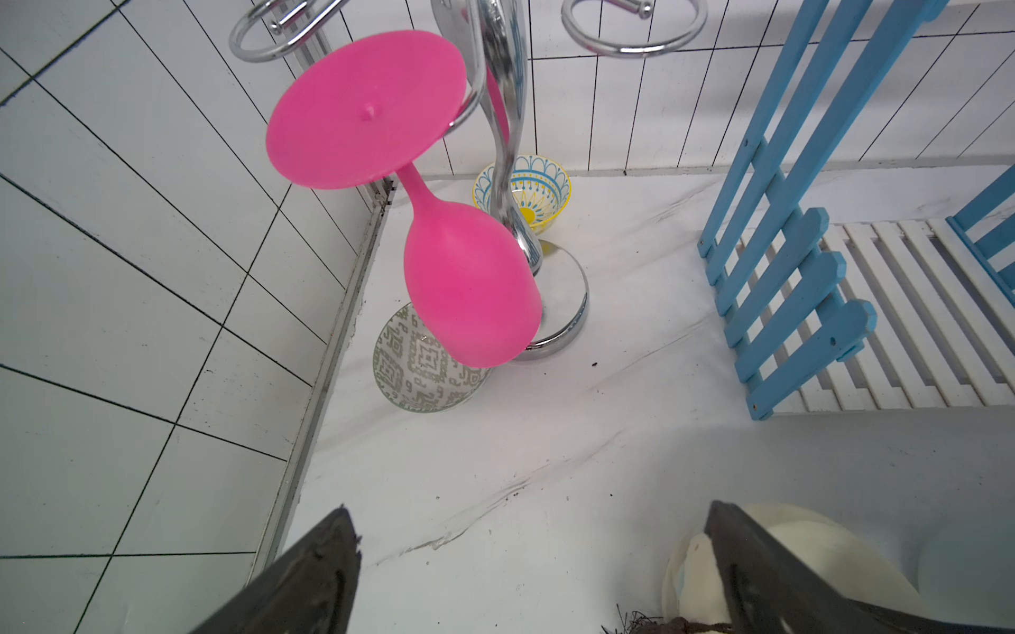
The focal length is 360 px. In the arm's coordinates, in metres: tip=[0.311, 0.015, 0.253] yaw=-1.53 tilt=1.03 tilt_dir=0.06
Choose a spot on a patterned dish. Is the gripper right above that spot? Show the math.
Patterned dish: pixel (424, 381)
Where the gripper would land: (536, 544)
Gap right in the image ≈ -0.108 m
Gap up in the image ≈ 0.132 m
Image right, in the arm's axes = (cos(yaw), sin(yaw)) = (cos(-1.53), sin(-1.53)) = (0.041, -0.999)
Image up, in the arm's axes = (-sin(yaw), cos(yaw)) = (0.999, 0.041)
Move = gap right * image right + gap up * image up = -0.108 * (0.041, -0.999) + 0.132 * (0.999, 0.041) = (0.127, 0.113) m
New position = tip + move = (0.311, 0.015) + (0.127, 0.113) = (0.438, 0.128) m
Length of the move = sqrt(0.127^2 + 0.113^2) = 0.170 m
Lined up (within 0.02 m)? 0.170 >= 0.02, so no
